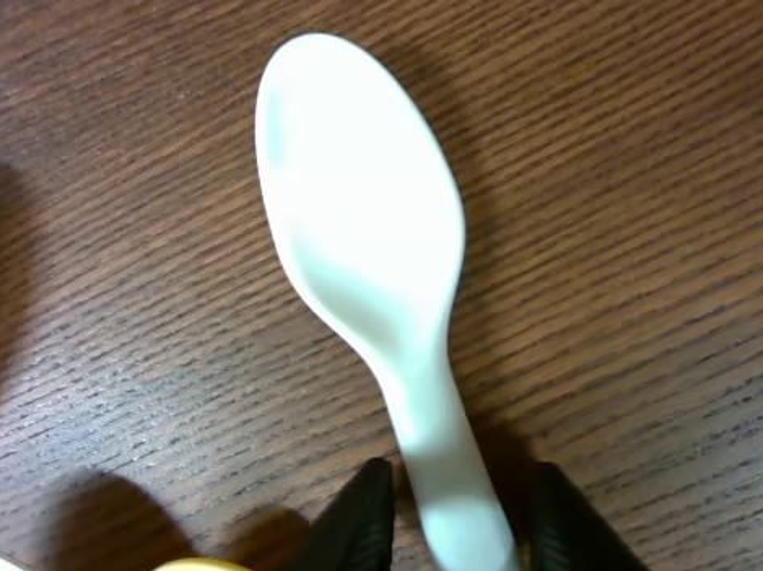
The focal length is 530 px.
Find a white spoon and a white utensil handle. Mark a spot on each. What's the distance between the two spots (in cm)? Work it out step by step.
White spoon: at (361, 202), depth ≈ 9.7 cm
White utensil handle: at (470, 542), depth ≈ 9.4 cm
Difference across the image ≈ 6.4 cm
Depth difference = 9.7 - 9.4 = 0.3 cm
Total distance = √(difference across the image² + depth difference²) = √(6.4² + 0.3²) = 6.4 cm
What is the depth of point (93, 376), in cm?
10.6
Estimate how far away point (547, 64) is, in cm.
10.1
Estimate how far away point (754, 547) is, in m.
0.097
